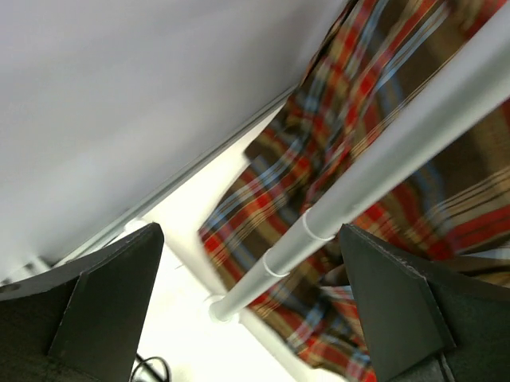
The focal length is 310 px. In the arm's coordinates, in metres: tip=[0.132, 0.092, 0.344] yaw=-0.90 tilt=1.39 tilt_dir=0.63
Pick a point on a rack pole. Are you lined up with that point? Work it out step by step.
Rack pole: at (472, 83)
Going straight down, the gripper lands at: (196, 324)
Gap right in the image ≈ 0.046 m
Gap up in the image ≈ 0.018 m
Image right, in the arm's axes = (cos(yaw), sin(yaw)) = (cos(-0.90), sin(-0.90)) = (0.622, -0.783)
Image up, in the arm's axes = (-sin(yaw), cos(yaw)) = (0.783, 0.622)
Move = gap right · image right + gap up · image up = 0.046 · (0.622, -0.783) + 0.018 · (0.783, 0.622) = (0.043, -0.025) m
Goal = tip + move = (0.132, 0.092) + (0.043, -0.025) = (0.175, 0.067) m
Distance to move = √(0.043² + (-0.025)²) = 0.050 m
Lined up (within 0.02 m)? 0.050 ≥ 0.02, so no
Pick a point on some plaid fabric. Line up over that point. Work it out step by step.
Plaid fabric: at (339, 113)
Going straight down, the gripper lands at: (196, 324)
Gap right in the image ≈ 0.190 m
Gap up in the image ≈ 0.318 m
Image right, in the arm's axes = (cos(yaw), sin(yaw)) = (cos(-0.90), sin(-0.90)) = (0.622, -0.783)
Image up, in the arm's axes = (-sin(yaw), cos(yaw)) = (0.783, 0.622)
Move = gap right · image right + gap up · image up = 0.190 · (0.622, -0.783) + 0.318 · (0.783, 0.622) = (0.367, 0.049) m
Goal = tip + move = (0.132, 0.092) + (0.367, 0.049) = (0.499, 0.141) m
Distance to move = √(0.367² + 0.049²) = 0.370 m
Lined up to begin with (within 0.02 m)? 0.370 ≥ 0.02, so no
